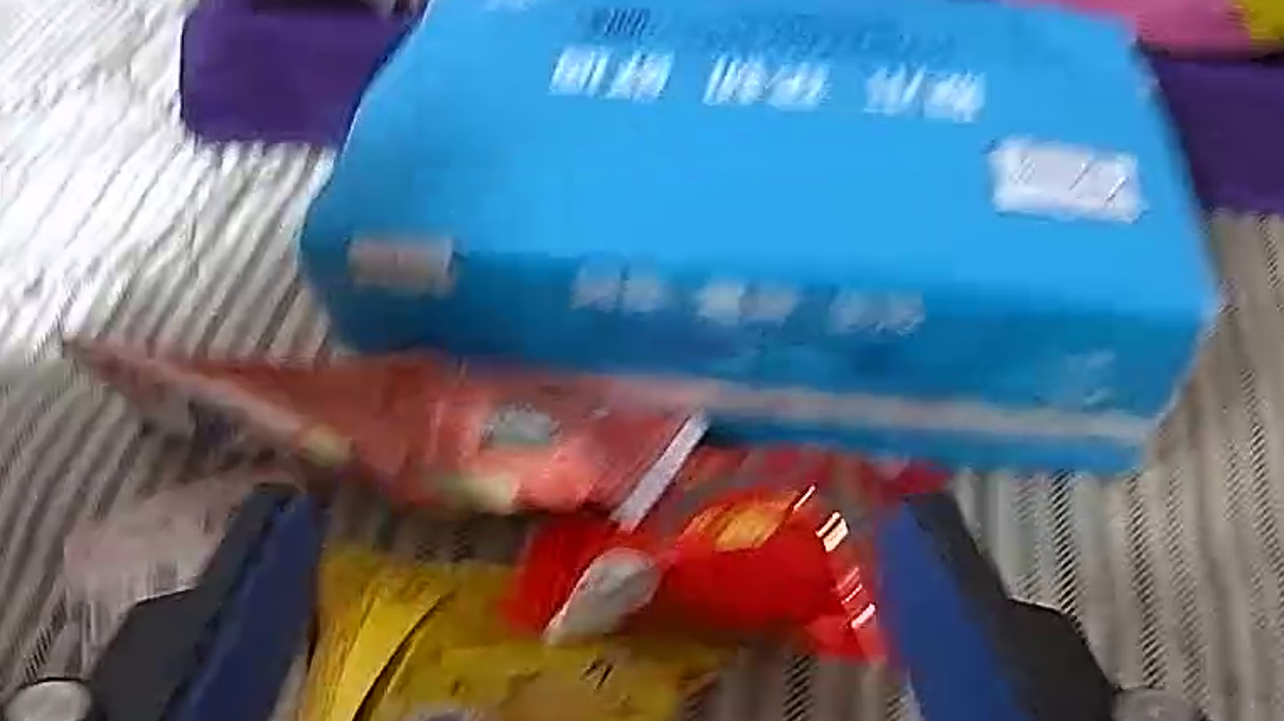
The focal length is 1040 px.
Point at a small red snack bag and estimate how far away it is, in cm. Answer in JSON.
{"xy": [749, 548], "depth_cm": 15.0}
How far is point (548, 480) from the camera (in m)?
0.16
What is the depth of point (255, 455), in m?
0.20
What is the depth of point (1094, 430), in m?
0.17
